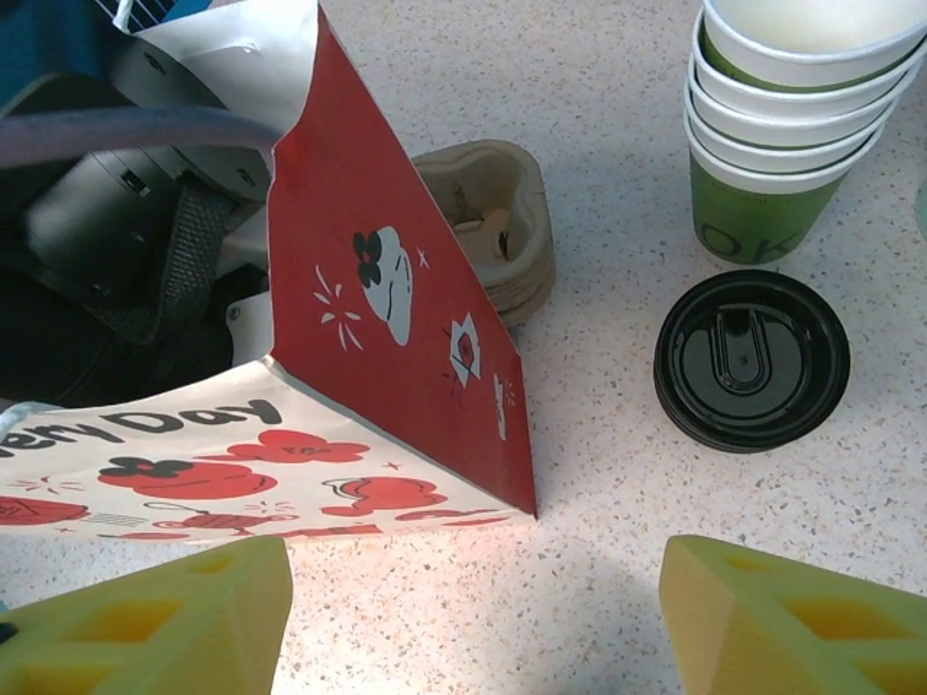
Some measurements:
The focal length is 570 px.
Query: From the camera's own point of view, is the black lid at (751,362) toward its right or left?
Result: right
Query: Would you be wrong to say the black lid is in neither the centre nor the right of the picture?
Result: yes
